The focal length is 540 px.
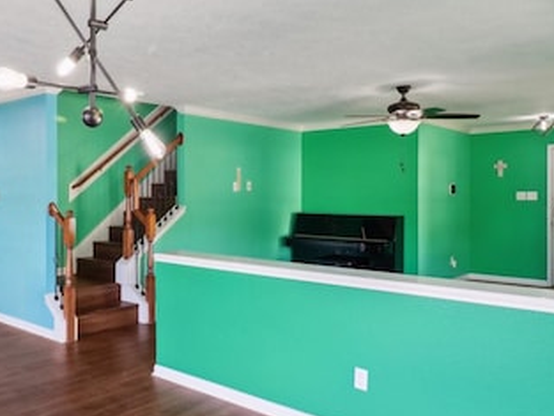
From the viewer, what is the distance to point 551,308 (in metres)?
2.74

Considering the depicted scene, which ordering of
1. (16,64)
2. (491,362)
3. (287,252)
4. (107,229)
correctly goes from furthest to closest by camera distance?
(287,252) > (107,229) > (16,64) > (491,362)

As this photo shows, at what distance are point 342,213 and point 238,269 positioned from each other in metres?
4.53

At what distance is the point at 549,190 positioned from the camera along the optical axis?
8.49 meters

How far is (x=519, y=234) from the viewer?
8.68 meters

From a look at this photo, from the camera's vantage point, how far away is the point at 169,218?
612 centimetres

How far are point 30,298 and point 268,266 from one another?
2850 millimetres

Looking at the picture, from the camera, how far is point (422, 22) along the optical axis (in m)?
3.40

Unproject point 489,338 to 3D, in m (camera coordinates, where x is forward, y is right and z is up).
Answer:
(2.86, 0.98, -0.63)

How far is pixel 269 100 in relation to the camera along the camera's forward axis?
592cm

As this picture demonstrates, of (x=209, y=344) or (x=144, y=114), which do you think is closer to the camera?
(x=209, y=344)

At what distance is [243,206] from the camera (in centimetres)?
718

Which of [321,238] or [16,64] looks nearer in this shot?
[16,64]

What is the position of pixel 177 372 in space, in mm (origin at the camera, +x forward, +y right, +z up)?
(3971, -744, -1225)

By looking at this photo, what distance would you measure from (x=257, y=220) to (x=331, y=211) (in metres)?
1.24

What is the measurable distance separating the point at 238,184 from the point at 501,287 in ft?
14.7

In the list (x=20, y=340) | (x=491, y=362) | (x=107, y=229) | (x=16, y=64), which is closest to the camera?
(x=491, y=362)

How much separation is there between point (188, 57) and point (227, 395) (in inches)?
95.1

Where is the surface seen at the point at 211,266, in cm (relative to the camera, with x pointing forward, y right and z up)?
(379, -47, -41)

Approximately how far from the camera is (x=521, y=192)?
28.4 feet

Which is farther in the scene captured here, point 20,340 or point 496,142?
point 496,142

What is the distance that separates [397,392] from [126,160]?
193 inches

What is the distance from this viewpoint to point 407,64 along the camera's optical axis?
4506 mm
